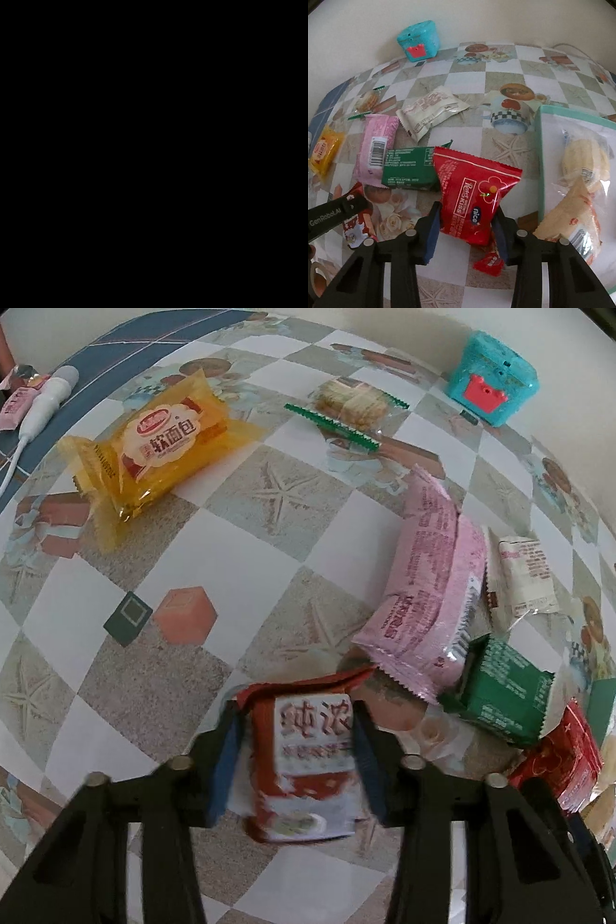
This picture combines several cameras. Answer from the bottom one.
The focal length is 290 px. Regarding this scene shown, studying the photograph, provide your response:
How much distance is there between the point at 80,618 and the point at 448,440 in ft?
0.949

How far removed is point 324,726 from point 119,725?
0.099 m

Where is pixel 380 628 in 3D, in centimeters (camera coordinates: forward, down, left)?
(11.3, 0.5, -2.9)

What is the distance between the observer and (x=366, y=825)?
11.8 cm

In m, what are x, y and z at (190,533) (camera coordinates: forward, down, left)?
(0.141, -0.044, 0.062)

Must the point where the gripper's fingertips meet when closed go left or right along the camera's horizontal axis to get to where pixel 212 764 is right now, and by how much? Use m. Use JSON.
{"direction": "left", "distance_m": 0.021}

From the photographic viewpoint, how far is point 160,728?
117 mm

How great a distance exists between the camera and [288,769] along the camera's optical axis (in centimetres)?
9.9

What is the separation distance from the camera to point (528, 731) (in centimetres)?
11.6

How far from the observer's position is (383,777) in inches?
2.79

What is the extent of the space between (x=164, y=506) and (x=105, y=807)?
0.486ft

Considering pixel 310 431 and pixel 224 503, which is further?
pixel 310 431

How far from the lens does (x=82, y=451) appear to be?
0.099 meters

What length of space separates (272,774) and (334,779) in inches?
0.94

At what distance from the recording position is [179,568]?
0.136 metres

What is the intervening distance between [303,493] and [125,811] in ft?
0.544

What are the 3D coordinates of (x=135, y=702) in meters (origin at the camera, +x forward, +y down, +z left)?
(0.117, 0.040, 0.083)

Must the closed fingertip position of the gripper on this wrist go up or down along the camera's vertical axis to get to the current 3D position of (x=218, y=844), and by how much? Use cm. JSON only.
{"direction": "down", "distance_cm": 6.9}

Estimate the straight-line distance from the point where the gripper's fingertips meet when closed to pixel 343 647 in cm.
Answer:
3.8

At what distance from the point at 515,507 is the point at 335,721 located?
22.1 centimetres

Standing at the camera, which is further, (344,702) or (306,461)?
(306,461)

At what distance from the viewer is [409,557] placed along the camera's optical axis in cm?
12.4

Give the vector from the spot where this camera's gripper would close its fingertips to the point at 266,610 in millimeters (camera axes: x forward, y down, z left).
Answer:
(9, -45, 13)

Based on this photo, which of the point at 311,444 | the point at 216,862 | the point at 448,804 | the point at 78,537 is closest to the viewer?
the point at 448,804

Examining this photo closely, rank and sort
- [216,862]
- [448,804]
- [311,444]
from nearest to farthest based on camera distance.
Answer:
1. [448,804]
2. [216,862]
3. [311,444]

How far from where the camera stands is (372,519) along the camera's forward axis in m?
0.157

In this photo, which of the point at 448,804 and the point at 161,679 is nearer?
the point at 448,804
